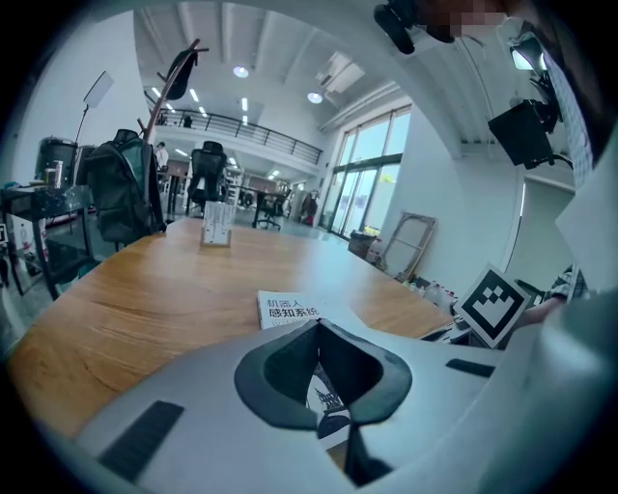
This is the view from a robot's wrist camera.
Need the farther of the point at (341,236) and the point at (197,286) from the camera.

the point at (341,236)

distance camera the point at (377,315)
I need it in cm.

32 centimetres, roughly.

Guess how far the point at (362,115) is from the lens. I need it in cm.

Its depth is about 365 centimetres.

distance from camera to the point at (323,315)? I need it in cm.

Its depth is about 27 centimetres.

